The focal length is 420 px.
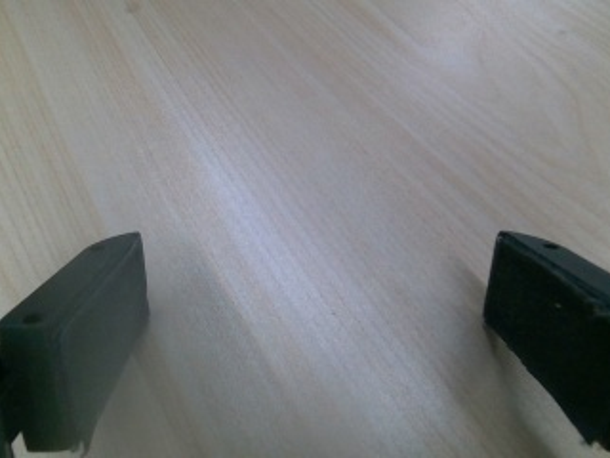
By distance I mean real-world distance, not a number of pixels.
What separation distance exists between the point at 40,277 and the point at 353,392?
0.08 metres

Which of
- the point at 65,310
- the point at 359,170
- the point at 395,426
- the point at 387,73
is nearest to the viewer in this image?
the point at 65,310

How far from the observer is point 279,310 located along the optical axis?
10.2 centimetres

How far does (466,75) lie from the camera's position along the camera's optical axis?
0.476 feet

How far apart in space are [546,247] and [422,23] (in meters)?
0.11

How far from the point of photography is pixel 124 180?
4.67 inches

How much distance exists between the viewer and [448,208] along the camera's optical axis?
0.390ft

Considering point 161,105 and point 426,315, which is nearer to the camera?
point 426,315

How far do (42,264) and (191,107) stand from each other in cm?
6.5

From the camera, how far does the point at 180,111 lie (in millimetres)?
132

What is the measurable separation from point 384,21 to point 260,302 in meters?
0.12

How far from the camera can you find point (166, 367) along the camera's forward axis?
0.09 m

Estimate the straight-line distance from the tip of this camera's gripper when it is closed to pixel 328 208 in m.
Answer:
0.01

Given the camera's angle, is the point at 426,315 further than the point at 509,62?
No

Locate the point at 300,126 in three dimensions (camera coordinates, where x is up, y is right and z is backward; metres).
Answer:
(0.032, -0.002, -0.131)

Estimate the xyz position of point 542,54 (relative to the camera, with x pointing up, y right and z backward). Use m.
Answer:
(0.062, 0.084, -0.151)

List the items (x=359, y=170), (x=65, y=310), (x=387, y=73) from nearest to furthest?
(x=65, y=310) → (x=359, y=170) → (x=387, y=73)

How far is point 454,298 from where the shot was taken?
0.11 meters

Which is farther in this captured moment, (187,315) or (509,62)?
(509,62)

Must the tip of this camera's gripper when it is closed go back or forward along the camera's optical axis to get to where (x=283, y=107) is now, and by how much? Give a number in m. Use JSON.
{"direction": "forward", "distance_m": 0.022}

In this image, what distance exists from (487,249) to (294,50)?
0.09 metres

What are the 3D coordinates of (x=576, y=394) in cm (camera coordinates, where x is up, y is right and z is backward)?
(-2.6, 4.3, -6.9)

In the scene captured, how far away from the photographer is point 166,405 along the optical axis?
90 mm

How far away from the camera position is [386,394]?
94mm

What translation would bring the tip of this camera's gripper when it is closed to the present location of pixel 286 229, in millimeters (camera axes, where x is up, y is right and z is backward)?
(6, -7, 0)

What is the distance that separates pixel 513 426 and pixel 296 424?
4.7 cm

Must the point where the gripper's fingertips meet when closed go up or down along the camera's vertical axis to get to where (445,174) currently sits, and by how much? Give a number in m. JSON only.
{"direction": "up", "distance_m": 0.022}
